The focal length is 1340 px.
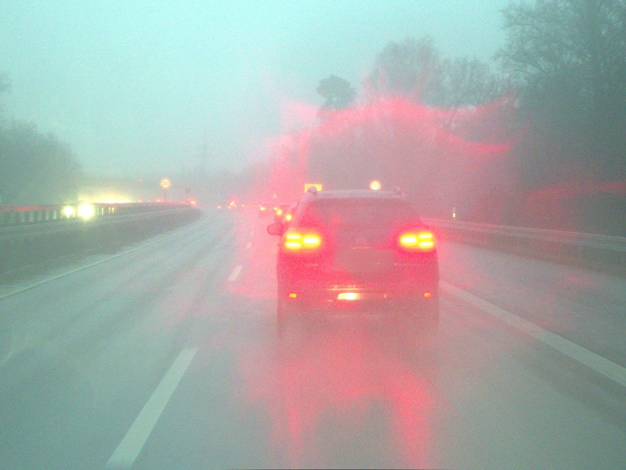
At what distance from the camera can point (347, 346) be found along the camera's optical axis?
13604 mm

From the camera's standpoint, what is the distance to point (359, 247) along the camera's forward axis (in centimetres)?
1355

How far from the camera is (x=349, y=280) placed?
534 inches

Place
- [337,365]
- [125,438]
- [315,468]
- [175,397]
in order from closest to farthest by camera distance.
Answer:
[315,468] < [125,438] < [175,397] < [337,365]

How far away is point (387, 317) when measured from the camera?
44.6 feet

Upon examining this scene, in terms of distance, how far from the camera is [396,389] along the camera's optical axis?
44.6 ft

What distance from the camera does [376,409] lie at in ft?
44.6

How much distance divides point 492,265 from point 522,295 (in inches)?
16.7

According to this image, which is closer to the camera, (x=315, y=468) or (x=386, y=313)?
(x=315, y=468)

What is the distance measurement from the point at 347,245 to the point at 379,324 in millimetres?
863

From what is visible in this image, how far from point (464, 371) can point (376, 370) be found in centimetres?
89

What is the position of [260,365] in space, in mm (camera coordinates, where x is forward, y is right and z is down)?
(13585, -530, 1309)

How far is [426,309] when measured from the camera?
45.1ft

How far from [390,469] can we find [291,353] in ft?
19.3

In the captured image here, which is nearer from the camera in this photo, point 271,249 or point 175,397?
point 175,397

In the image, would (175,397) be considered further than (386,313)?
No

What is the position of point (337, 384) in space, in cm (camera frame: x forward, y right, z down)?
(1364, 25, 151)

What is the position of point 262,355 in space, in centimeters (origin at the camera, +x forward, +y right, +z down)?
(1367, -51, 122)

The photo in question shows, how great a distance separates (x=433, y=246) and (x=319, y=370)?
1706 mm

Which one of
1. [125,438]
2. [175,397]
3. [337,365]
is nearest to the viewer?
[125,438]

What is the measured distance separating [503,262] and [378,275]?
1283 mm

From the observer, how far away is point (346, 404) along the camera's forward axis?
530 inches

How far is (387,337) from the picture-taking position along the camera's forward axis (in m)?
13.6
